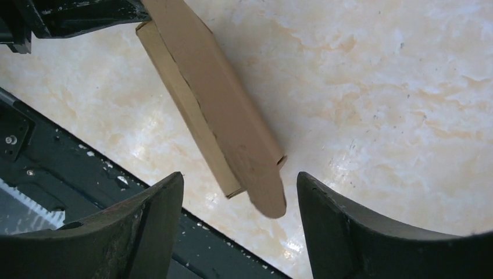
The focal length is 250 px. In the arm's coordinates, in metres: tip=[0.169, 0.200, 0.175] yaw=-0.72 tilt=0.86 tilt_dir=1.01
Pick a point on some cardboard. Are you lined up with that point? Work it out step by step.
Cardboard: at (231, 133)
Spot straight below the gripper: (251, 167)
Error right in the image ~ -0.015 m
Error up in the image ~ 0.025 m
Image right, in the arm's axes = (cos(yaw), sin(yaw)) = (cos(-0.72), sin(-0.72)) = (0.752, -0.659)
Image up, in the arm's axes = (-sin(yaw), cos(yaw)) = (0.659, 0.752)
Move = error right * image right + error up * image up = -0.015 * (0.752, -0.659) + 0.025 * (0.659, 0.752) = (0.005, 0.029) m
Goal = tip + move = (0.169, 0.200) + (0.005, 0.029) = (0.174, 0.229) m
Length of the move = sqrt(0.005**2 + 0.029**2) = 0.029 m
Lined up (within 0.02 m)? 0.029 >= 0.02, so no
